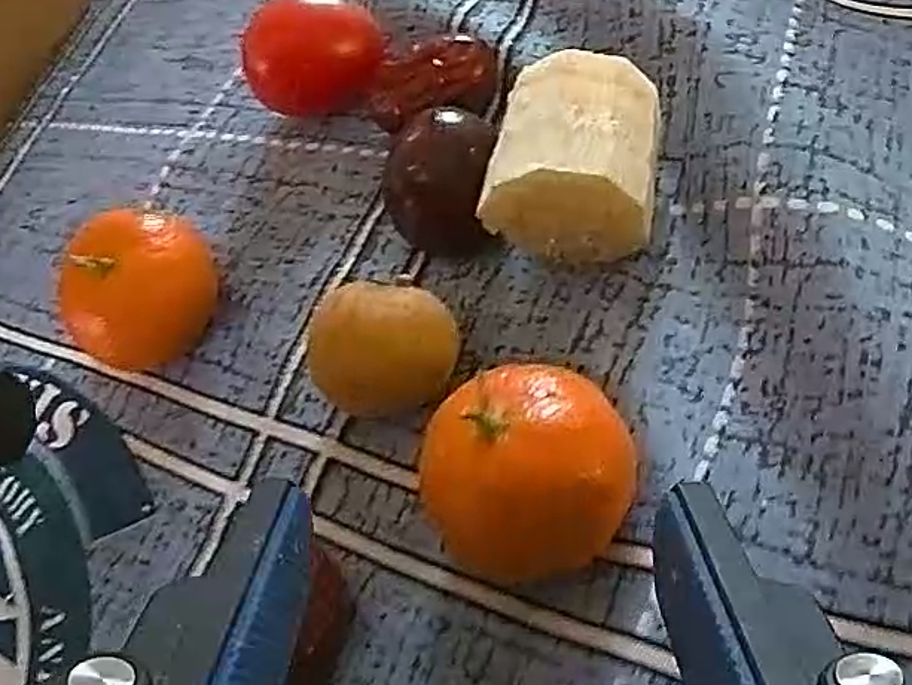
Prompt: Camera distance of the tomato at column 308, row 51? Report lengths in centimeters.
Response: The camera is 21.2 centimeters from the tomato at column 308, row 51.

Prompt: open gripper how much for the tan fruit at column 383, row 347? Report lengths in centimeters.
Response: Looks like 2.8 centimeters.

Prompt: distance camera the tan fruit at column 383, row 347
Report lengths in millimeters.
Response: Approximately 160 millimeters.

